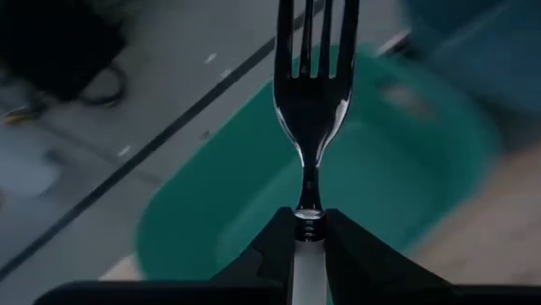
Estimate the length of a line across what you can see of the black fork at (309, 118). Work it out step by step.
Actual size: about 2.2 cm
Opposite edges: (278, 116), (342, 121)
Apparent size = sqrt((342 - 278)^2 + (121 - 116)^2) = 64 px
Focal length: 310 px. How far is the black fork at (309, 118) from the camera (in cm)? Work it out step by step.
Distance = focal length * actual size / apparent size = 310 * 2.2 / 64 = 10.7 cm
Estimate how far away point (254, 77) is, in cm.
155.2
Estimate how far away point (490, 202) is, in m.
0.294
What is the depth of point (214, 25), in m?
1.793
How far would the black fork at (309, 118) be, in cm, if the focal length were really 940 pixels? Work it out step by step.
Distance = focal length * actual size / apparent size = 940 * 2.2 / 64 = 32.3 cm
